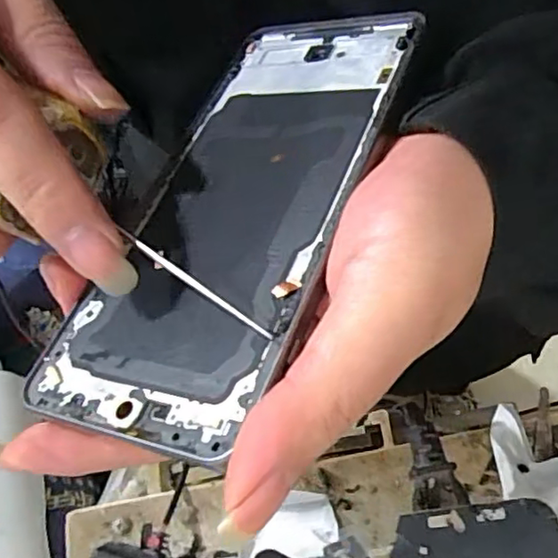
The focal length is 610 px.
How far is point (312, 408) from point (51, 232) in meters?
0.081

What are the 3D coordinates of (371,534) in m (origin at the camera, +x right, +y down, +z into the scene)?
(0.046, 0.126, 0.290)

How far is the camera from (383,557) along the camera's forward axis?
21.5cm

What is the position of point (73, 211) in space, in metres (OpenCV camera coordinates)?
(-0.051, -0.017, 0.161)

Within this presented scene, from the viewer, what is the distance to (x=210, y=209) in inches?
7.54

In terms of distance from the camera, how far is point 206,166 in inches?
8.05

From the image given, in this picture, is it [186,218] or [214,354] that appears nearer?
[214,354]

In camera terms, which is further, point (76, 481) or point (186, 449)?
point (76, 481)

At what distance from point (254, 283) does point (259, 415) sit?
0.138ft

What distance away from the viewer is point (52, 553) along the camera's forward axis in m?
0.827

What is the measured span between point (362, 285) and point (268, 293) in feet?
0.100

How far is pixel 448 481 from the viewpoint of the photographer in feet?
0.804

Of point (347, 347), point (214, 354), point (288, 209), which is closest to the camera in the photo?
point (347, 347)

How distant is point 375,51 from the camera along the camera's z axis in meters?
0.206

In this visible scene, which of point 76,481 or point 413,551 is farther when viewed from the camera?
point 76,481

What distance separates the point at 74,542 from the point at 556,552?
224mm

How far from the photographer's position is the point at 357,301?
0.453 ft

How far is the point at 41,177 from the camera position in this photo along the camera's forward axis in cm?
15.9

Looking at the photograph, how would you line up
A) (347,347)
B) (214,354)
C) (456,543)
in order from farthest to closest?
(456,543)
(214,354)
(347,347)

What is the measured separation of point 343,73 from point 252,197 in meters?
0.056

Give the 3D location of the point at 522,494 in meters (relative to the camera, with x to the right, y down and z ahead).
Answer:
(0.117, 0.103, 0.274)

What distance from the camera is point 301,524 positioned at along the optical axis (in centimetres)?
28.9

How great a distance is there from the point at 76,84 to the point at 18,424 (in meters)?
0.782
